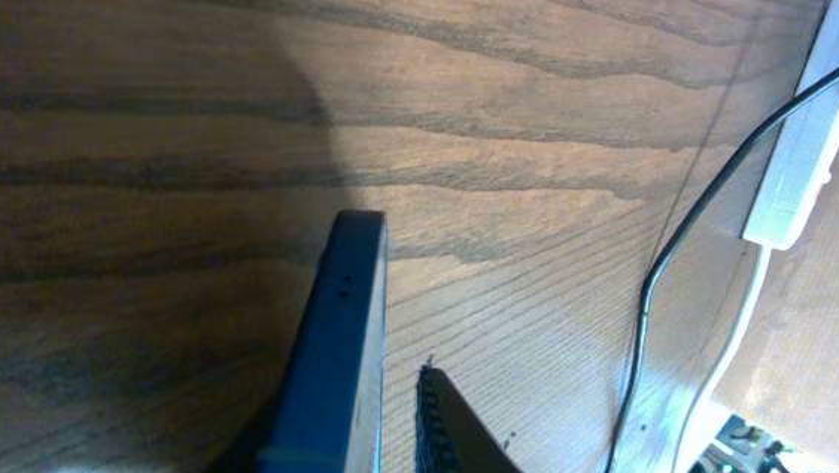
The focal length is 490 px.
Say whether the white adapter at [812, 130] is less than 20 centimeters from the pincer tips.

no

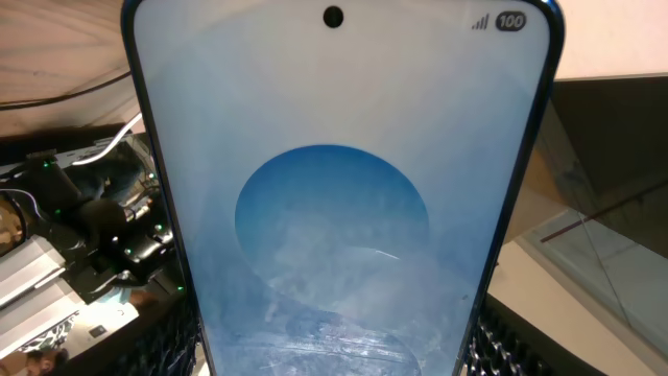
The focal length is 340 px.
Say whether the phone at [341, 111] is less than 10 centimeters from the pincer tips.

yes

